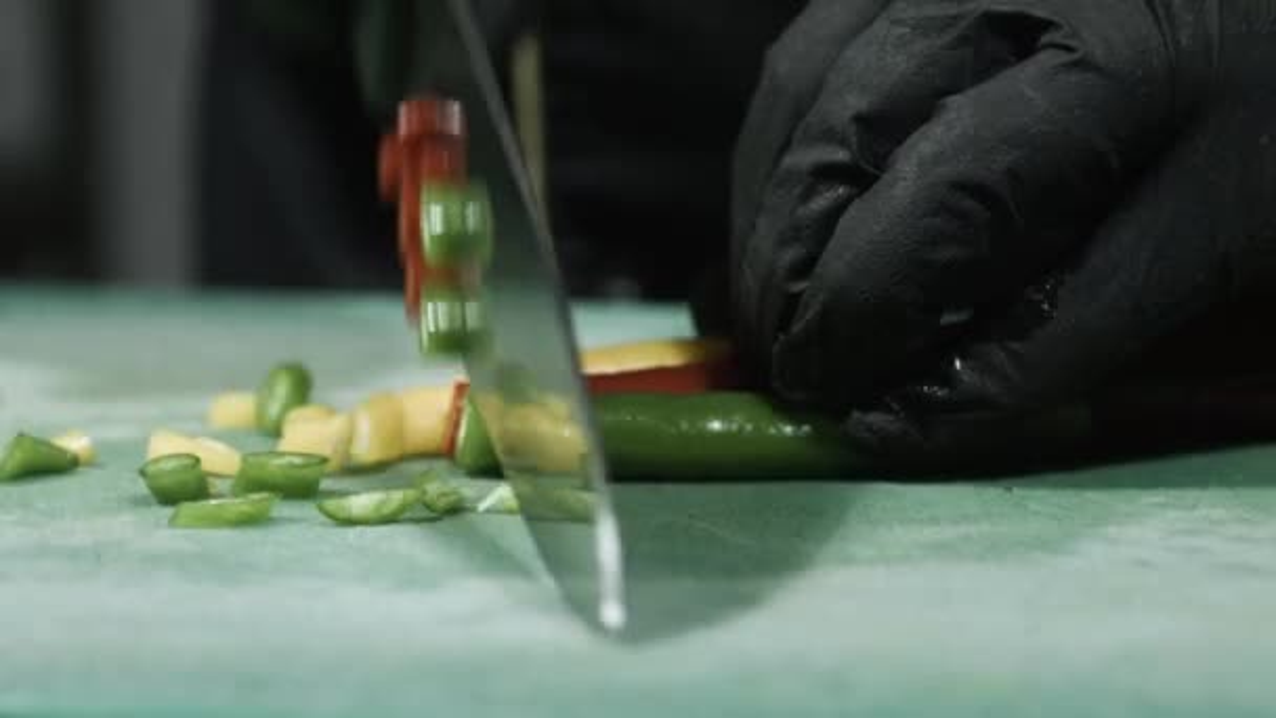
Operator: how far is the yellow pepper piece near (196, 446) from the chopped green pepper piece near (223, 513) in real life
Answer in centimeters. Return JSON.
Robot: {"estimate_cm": 4.7}
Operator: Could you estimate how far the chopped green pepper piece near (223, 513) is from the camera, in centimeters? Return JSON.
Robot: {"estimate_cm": 44.8}
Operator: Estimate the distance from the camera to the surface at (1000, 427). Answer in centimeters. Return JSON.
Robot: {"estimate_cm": 48.3}
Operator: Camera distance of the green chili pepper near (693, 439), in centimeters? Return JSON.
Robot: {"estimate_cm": 48.6}
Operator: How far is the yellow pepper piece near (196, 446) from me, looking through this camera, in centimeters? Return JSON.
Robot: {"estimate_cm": 49.3}
